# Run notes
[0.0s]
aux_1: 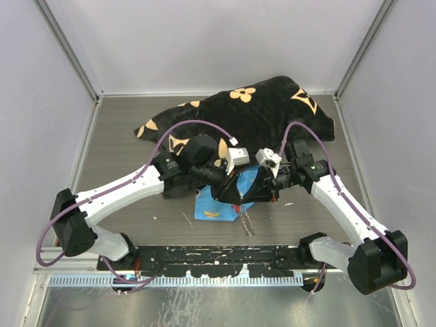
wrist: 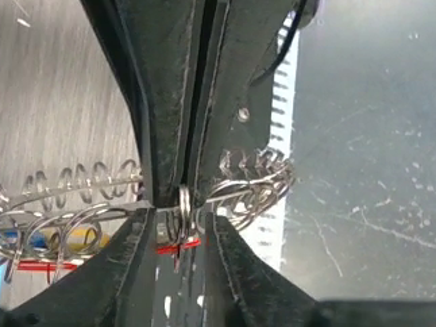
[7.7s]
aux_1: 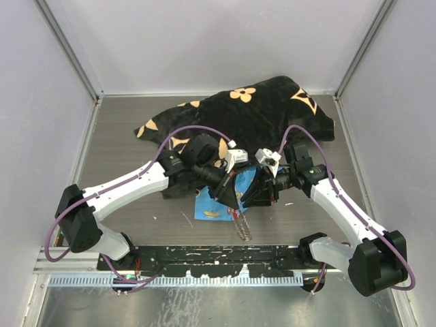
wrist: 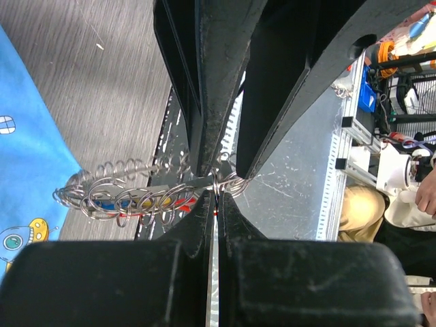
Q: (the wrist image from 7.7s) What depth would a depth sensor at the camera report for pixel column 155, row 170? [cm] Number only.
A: 34.2
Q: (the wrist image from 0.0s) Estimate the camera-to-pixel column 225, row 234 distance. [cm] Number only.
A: 13.2
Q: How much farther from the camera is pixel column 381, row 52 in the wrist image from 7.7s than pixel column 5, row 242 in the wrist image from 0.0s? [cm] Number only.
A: 289.0
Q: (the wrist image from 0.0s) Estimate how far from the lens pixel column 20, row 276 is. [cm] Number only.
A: 32.3
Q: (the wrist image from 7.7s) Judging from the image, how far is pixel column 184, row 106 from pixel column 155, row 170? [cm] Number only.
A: 22.5
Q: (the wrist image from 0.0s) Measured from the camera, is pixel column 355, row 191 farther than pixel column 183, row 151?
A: Yes
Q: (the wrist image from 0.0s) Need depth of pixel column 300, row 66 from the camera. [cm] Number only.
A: 46.1
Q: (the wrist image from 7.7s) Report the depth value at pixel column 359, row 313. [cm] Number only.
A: 2.9
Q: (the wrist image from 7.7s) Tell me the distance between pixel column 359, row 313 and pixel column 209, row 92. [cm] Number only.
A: 7.7
